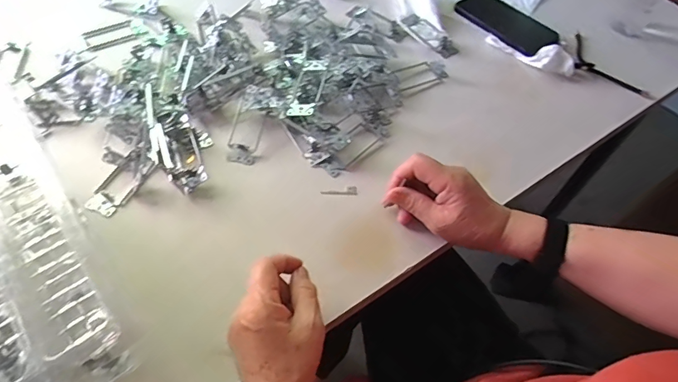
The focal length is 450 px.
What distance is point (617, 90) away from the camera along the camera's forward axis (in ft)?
2.04

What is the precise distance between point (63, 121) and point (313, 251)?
0.36 m

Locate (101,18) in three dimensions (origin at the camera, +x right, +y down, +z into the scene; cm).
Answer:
(-35.4, -25.7, 66.8)

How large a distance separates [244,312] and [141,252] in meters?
0.18

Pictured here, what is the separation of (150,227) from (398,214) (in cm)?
27.6

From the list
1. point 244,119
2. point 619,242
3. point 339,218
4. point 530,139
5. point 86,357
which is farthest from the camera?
point 530,139

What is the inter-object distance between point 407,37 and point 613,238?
0.41m

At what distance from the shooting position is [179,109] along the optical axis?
56.7 cm

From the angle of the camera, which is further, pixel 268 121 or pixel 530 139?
pixel 530 139

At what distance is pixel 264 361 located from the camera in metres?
0.36

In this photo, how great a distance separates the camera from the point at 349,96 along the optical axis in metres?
0.56

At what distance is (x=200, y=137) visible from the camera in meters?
0.56

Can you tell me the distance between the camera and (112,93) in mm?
576

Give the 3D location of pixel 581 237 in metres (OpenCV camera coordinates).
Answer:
(0.238, 0.046, 0.434)

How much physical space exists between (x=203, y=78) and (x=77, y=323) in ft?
1.22

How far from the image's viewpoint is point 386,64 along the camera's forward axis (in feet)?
2.02

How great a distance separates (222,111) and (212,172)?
0.332ft

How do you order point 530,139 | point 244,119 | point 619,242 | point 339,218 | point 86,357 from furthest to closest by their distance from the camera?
1. point 530,139
2. point 244,119
3. point 339,218
4. point 619,242
5. point 86,357

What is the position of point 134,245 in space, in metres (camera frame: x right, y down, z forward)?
(-0.222, 0.059, 0.486)

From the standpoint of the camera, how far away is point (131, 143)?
53.6 centimetres

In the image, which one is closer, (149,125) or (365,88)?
(149,125)

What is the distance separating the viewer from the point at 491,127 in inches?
25.73
